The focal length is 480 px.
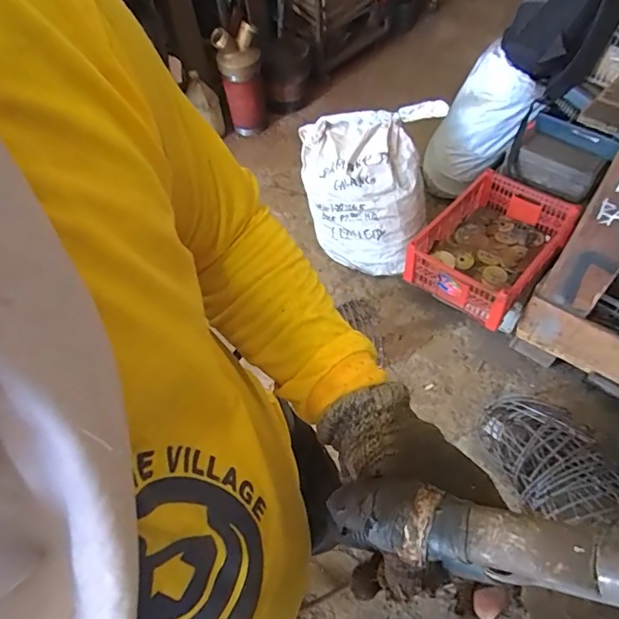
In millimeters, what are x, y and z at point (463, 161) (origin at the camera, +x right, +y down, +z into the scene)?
(522, -500, 1624)

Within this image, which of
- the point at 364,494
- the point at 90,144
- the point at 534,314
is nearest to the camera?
the point at 90,144

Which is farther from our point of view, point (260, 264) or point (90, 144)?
point (260, 264)

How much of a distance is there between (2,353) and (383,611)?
47.90 inches

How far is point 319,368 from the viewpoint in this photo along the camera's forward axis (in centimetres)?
33.5

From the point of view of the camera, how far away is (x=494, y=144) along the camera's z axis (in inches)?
60.96

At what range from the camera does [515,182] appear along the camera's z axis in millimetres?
1480

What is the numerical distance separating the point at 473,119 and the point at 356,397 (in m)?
1.486

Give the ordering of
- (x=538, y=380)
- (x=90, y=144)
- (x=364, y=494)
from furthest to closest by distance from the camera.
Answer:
1. (x=538, y=380)
2. (x=364, y=494)
3. (x=90, y=144)

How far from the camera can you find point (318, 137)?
1529 mm

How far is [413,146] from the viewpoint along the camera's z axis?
144.5 cm

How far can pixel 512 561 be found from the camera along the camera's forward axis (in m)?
0.198

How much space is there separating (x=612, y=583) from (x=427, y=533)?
2.94 inches

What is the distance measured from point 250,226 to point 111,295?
185mm

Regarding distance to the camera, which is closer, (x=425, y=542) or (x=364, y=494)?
(x=425, y=542)

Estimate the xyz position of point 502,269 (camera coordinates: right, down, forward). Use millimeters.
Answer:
(574, -120, 1427)

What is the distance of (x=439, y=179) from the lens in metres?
1.723

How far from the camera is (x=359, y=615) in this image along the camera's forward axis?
1121 mm

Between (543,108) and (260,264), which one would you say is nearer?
(260,264)

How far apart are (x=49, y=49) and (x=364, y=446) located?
25.4 cm

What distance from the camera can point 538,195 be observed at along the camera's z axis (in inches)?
56.93

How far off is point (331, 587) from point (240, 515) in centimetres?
101.0

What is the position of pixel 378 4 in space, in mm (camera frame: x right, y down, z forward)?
(305, -1342, 2112)
